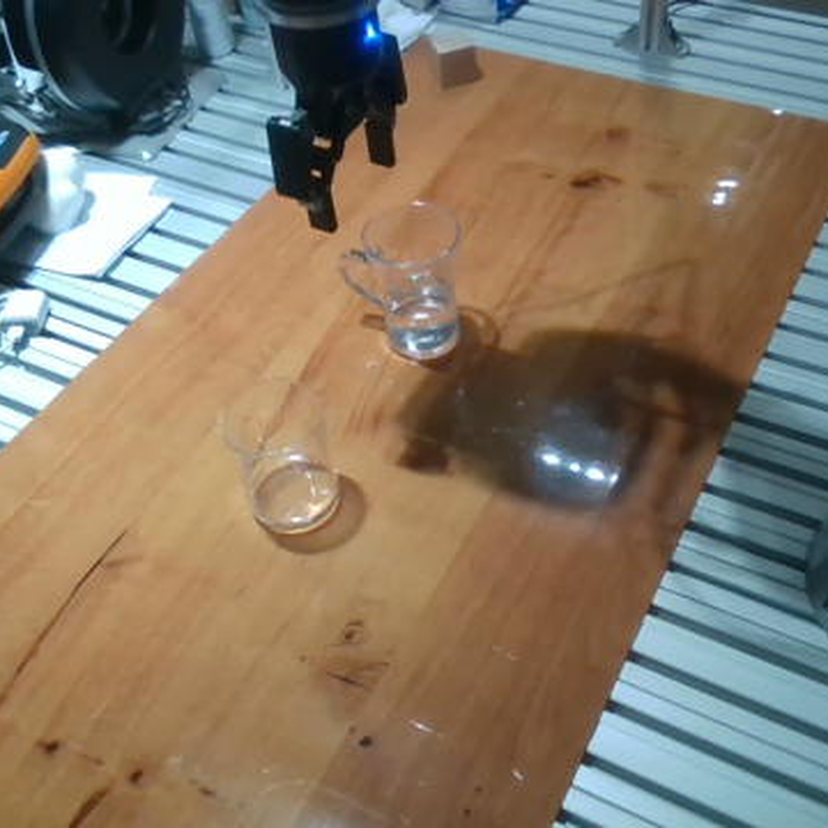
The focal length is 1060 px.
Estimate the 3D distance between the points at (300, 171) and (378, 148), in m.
0.128
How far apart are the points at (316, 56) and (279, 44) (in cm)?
3.2
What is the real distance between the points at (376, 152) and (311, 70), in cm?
14.3
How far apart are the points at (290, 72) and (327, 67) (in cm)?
3.1
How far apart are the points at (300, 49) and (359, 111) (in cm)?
8.3
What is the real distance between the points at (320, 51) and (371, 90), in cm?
7.1
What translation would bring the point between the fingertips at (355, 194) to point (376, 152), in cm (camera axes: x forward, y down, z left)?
2.0, -3.8, -1.4
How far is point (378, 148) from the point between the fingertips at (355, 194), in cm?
4.6
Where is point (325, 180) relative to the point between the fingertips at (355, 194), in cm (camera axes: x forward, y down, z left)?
-6.8, 0.4, 1.3
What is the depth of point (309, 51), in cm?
70.7
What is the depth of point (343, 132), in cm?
76.0
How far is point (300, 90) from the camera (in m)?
0.734
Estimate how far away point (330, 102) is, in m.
0.743
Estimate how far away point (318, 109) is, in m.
0.736
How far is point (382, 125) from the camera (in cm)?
83.2
